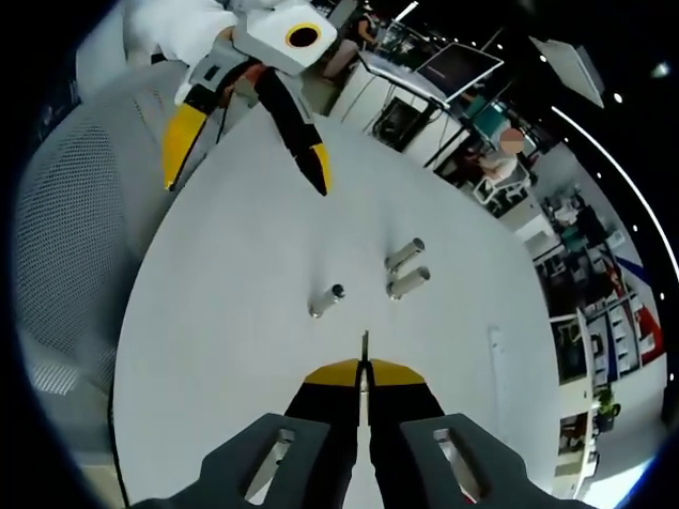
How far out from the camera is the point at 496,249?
0.569m

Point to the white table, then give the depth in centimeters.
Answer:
[233, 321], 20.0 centimeters

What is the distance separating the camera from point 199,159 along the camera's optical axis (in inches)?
10.68

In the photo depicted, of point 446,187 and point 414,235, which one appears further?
point 446,187

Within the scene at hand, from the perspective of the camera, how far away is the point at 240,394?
0.548 ft

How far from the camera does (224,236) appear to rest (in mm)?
237

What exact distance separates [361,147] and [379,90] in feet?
5.068

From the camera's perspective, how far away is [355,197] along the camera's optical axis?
371 mm

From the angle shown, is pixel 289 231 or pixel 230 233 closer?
pixel 230 233

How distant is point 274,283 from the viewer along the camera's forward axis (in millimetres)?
240

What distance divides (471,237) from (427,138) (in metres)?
1.656

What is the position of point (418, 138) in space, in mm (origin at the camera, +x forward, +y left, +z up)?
(1793, -706, 1065)

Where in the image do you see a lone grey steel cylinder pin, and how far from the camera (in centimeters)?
[326, 302], 21.3 centimeters

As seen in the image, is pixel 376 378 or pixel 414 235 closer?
pixel 376 378

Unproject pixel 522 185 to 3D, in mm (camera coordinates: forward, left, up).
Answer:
(2431, -2663, 1048)

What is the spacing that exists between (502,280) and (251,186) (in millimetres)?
617

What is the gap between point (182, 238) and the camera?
212mm

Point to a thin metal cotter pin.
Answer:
(366, 345)

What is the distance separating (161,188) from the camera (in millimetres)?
218

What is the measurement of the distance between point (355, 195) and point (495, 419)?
50.0cm
